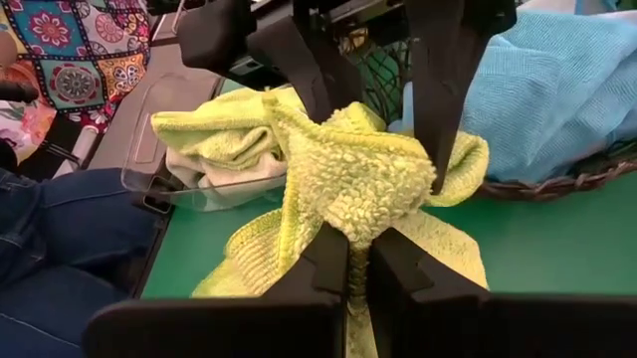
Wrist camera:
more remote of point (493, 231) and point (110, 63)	point (110, 63)
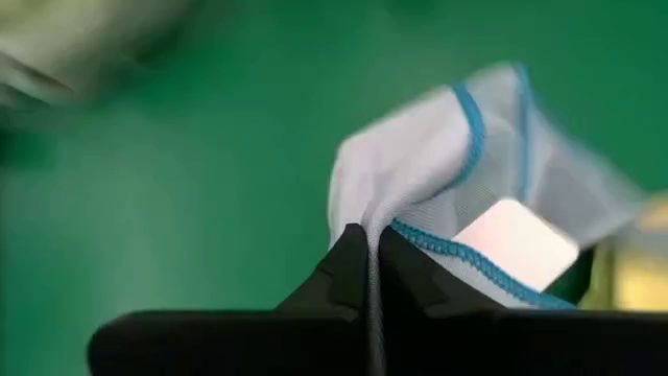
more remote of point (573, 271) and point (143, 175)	point (143, 175)
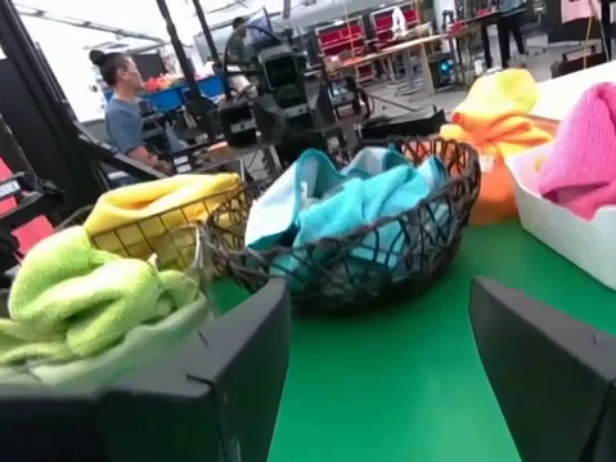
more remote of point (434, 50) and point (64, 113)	point (434, 50)
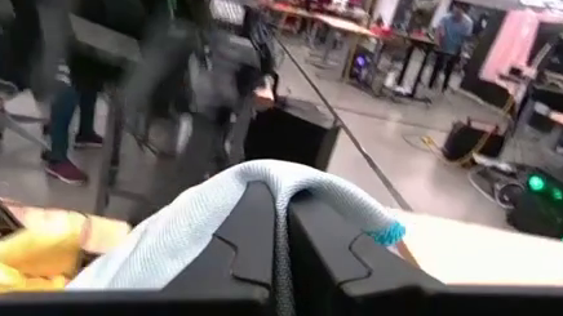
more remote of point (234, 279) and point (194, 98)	point (194, 98)
